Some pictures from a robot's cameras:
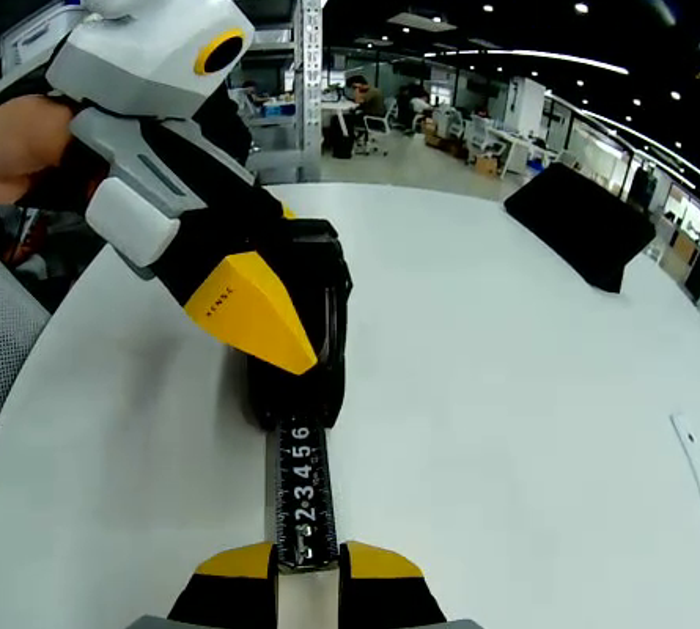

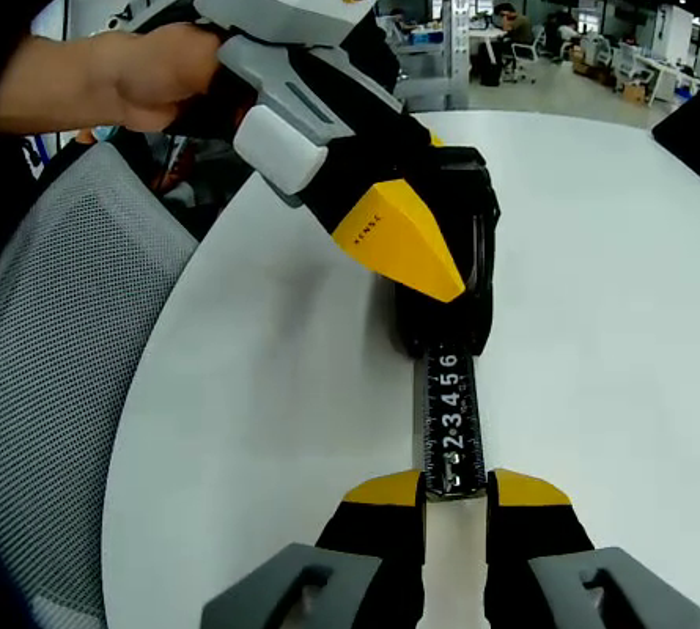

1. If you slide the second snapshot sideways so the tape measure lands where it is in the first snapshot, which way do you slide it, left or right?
Left
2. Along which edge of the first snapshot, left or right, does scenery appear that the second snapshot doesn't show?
Right
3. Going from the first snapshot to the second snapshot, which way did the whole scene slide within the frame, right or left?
Right
